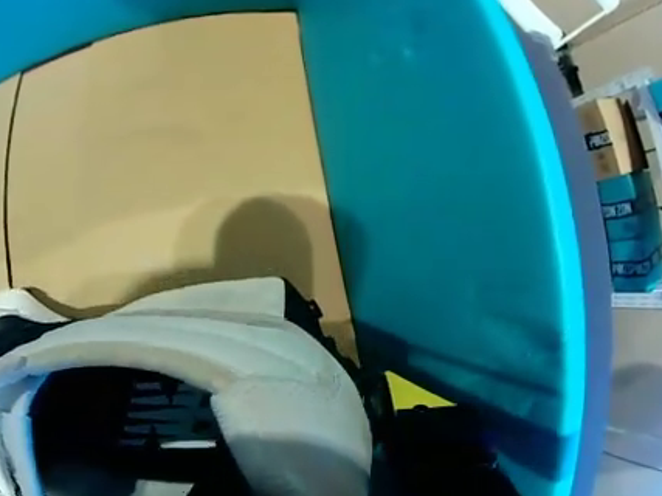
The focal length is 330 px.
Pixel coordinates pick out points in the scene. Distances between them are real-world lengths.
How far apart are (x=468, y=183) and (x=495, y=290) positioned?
2.9 cm

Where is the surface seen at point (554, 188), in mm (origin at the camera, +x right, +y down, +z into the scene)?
(46, -13, 56)

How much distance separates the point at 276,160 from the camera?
17.6 cm

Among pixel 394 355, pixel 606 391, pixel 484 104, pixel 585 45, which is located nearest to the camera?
pixel 484 104

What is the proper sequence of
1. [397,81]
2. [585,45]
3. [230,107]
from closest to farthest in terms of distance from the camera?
1. [397,81]
2. [230,107]
3. [585,45]

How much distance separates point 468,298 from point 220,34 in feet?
0.676

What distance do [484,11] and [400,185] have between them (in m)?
0.066

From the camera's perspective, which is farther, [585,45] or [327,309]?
[585,45]

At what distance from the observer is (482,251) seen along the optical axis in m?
0.078

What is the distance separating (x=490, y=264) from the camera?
0.076 m

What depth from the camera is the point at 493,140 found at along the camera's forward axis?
6.6 centimetres

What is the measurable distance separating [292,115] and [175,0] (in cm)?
11.4

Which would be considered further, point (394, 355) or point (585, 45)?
point (585, 45)

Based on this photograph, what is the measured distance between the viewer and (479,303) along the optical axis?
0.268 feet

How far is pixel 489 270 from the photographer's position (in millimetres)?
77

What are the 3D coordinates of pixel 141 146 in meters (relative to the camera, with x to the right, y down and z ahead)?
(-0.107, -0.057, 0.155)

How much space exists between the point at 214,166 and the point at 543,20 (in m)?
1.470

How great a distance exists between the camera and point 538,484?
6.0cm

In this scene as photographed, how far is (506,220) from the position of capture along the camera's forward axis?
0.068m

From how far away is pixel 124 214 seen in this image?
0.151 metres

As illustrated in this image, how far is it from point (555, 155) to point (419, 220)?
53 mm

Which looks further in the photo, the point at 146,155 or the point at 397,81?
the point at 146,155

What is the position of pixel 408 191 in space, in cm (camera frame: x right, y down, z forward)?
(2.6, -1.9, 10.7)
